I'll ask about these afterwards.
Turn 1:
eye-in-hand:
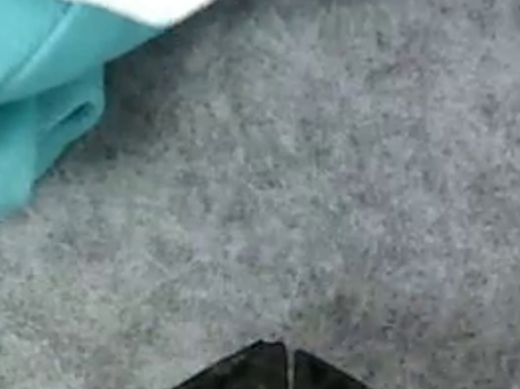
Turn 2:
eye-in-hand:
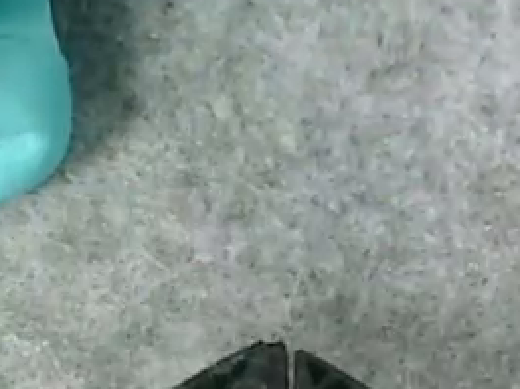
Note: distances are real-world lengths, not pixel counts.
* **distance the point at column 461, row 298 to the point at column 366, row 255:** 1.7 cm.
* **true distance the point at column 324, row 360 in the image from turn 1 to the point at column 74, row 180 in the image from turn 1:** 4.8 cm.
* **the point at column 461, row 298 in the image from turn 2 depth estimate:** 13.8 cm.
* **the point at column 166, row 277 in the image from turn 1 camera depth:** 14.1 cm.
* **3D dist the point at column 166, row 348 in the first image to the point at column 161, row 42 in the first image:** 4.9 cm.
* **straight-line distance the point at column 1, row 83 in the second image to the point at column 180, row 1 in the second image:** 3.1 cm.
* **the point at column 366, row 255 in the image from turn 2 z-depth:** 14.0 cm.
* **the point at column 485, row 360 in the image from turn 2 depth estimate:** 13.7 cm.
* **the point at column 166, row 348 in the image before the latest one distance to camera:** 14.0 cm.
